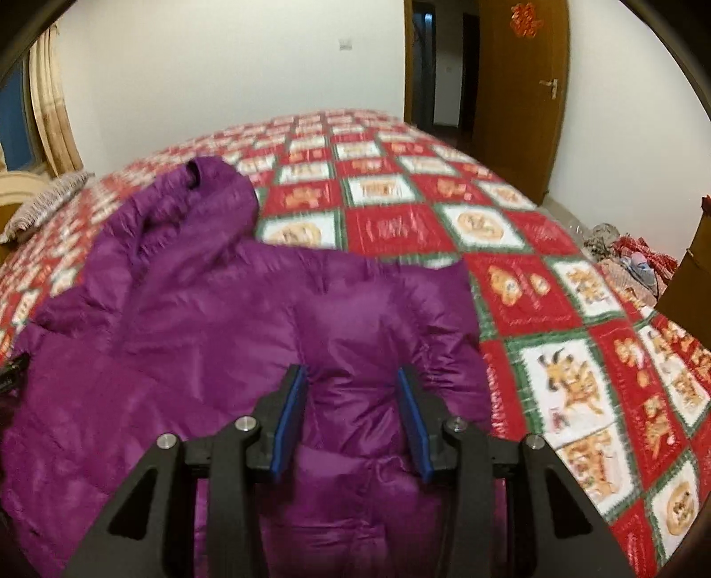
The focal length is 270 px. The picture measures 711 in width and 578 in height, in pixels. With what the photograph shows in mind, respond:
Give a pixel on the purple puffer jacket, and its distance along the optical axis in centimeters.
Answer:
(231, 311), 16.7 centimeters

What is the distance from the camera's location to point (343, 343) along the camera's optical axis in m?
0.124

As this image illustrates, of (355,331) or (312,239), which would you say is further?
(312,239)

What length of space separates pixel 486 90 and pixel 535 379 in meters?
2.672

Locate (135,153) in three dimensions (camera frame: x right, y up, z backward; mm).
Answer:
(-1600, 1133, -1345)

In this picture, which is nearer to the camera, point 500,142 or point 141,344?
point 141,344

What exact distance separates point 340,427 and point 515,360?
0.120 metres

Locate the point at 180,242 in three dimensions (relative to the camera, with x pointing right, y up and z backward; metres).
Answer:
(-0.158, 0.058, -0.218)

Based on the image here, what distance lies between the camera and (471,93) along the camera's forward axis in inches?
103.54

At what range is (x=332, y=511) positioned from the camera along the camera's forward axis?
8.6cm

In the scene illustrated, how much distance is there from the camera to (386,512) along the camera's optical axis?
8.2cm

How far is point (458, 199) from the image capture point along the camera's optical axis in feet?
0.984

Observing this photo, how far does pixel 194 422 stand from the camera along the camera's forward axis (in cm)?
11.4

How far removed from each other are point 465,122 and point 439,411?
14.021 ft

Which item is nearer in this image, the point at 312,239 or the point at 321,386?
the point at 321,386

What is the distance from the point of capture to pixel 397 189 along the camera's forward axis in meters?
0.318

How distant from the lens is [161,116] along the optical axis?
1.246 meters

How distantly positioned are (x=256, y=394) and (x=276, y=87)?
2.027m
